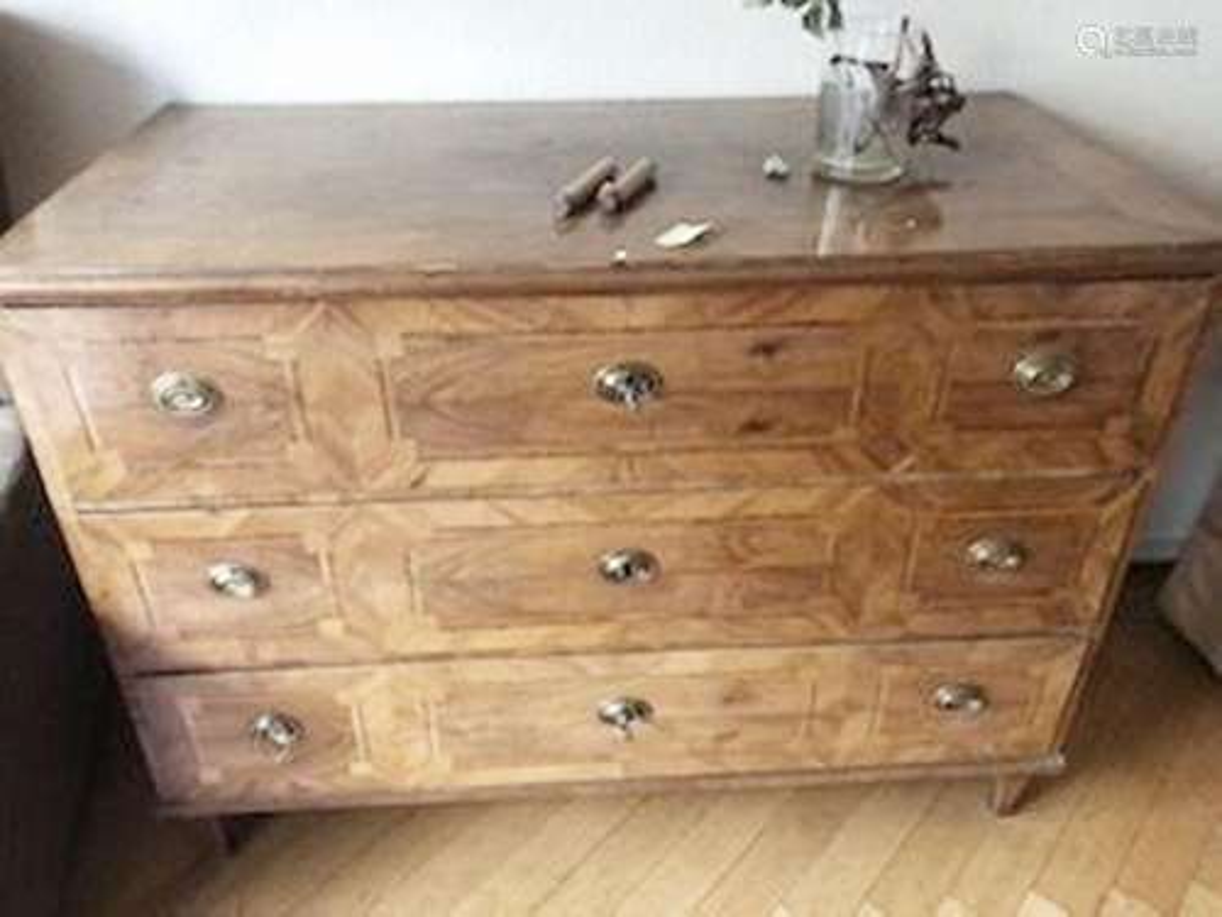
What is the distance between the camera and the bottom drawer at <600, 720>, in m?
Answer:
1.79 m.
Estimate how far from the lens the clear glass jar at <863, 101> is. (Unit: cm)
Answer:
166 cm.
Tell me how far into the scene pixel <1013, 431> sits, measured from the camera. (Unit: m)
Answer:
1.61 m.
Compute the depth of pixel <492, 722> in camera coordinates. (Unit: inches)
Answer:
70 in.
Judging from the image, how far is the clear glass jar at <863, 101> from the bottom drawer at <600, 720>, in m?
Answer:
0.77 m.
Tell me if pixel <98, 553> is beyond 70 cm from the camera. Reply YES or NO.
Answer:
YES.
